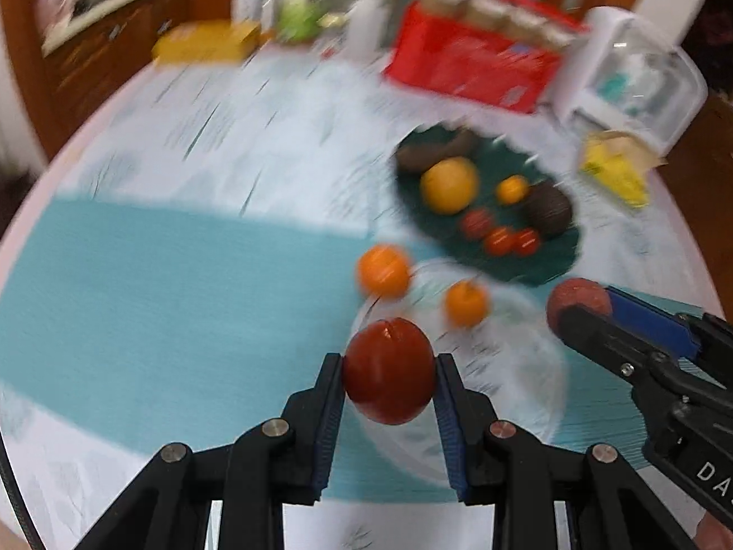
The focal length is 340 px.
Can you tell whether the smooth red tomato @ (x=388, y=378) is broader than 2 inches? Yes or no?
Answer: no
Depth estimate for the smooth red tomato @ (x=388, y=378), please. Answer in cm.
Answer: Its depth is about 10.3 centimetres.
